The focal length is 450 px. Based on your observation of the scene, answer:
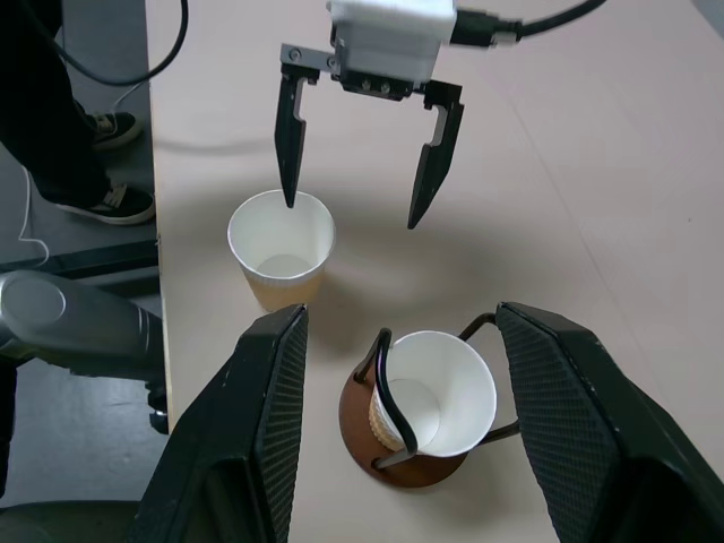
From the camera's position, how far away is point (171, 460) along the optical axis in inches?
2.36

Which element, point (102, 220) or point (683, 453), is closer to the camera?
point (683, 453)

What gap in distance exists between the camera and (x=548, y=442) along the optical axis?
7.8 cm

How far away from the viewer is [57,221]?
1.28m

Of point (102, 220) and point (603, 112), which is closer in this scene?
point (603, 112)

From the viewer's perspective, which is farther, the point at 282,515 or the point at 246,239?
the point at 246,239

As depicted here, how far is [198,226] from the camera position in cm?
38.6

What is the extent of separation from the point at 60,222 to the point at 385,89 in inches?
53.77

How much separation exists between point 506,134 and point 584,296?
0.19m

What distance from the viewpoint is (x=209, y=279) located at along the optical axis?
36.6 centimetres

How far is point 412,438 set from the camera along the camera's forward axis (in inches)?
8.14

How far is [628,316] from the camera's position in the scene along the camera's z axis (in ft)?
1.31

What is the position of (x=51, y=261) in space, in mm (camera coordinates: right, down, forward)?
(-752, -25, 1094)

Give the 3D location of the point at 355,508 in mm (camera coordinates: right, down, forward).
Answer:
(0, 162, 305)

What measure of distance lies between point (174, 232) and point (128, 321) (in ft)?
0.60

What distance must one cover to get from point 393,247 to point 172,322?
0.632 feet

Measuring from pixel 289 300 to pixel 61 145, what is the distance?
93.8 centimetres

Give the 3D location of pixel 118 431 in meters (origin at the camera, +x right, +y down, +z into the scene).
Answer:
(-0.571, 0.384, 1.067)

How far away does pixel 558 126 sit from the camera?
488mm

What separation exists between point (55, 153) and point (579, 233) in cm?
107.6

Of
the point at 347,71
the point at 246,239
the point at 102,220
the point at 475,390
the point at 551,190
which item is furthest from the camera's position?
the point at 102,220

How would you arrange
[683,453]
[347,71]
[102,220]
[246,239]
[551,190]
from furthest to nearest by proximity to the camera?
[102,220] → [551,190] → [246,239] → [347,71] → [683,453]

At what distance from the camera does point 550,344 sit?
0.08m
